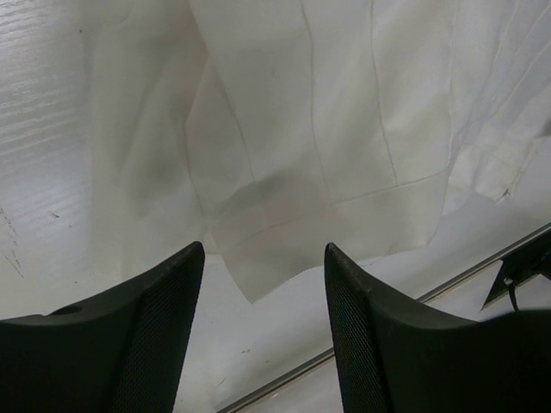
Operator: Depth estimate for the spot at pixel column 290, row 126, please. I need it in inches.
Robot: Approximately 7.7 inches.
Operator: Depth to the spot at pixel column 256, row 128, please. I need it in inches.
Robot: Depth: 7.4 inches.
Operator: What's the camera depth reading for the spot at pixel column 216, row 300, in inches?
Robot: 10.1 inches.
